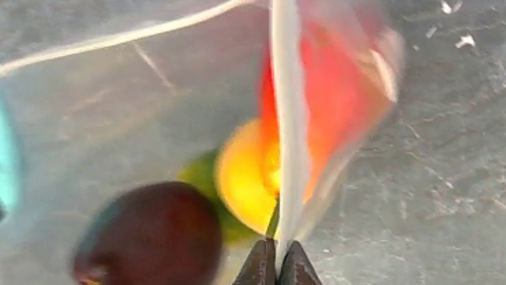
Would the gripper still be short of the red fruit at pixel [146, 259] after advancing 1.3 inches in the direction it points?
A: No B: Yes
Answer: B
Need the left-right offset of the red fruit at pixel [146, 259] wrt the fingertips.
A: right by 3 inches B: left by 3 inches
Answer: B
